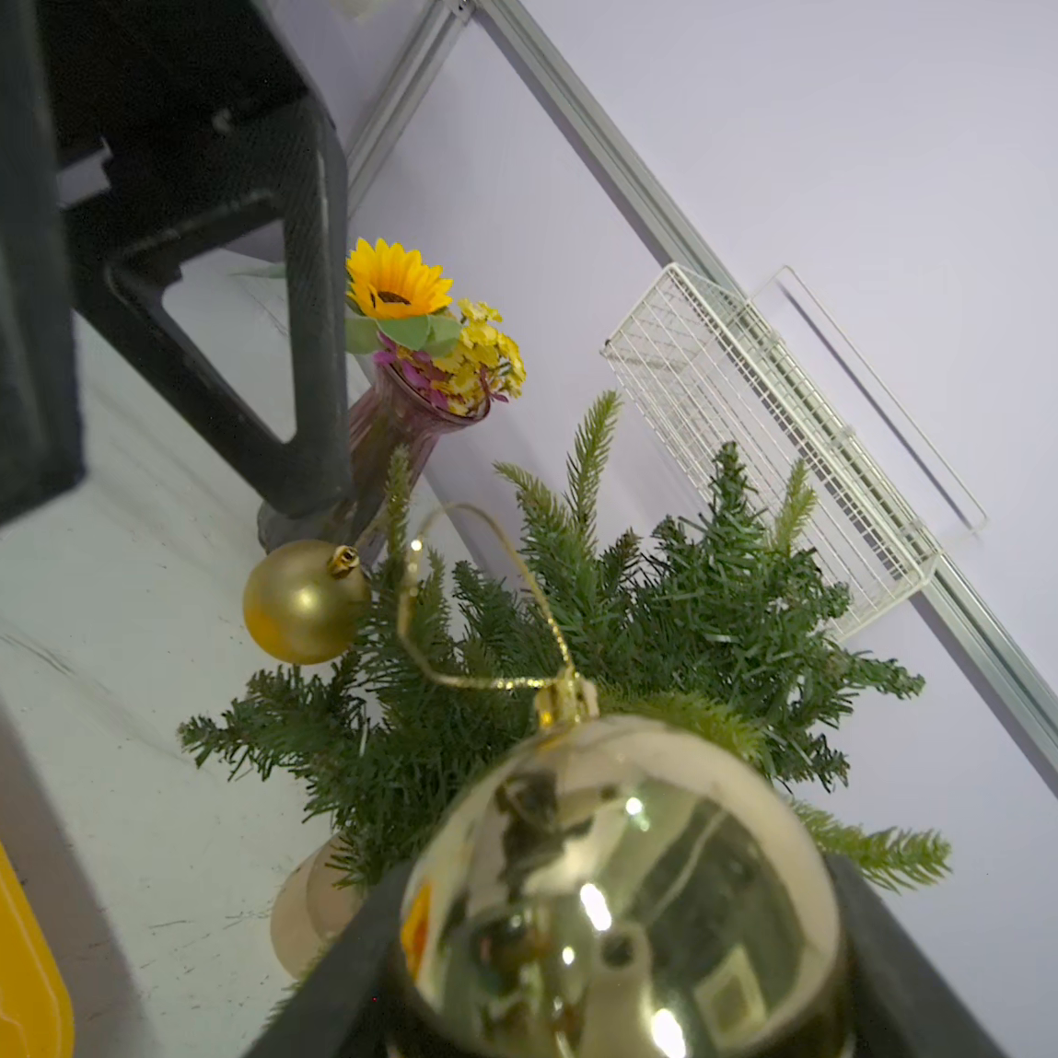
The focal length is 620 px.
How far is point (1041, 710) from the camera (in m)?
0.47
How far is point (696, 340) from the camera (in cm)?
57.8
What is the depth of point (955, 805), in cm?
52.8
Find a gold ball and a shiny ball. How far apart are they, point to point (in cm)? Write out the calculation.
Gold ball: at (307, 592), depth ≈ 28.6 cm
Shiny ball: at (546, 972), depth ≈ 5.7 cm
Gap across the image ≈ 13.6 cm
Depth gap = 28.6 - 5.7 = 22.9 cm
Distance = √(gap across the image² + depth gap²) = √(13.6² + 22.9²) = 26.6 cm
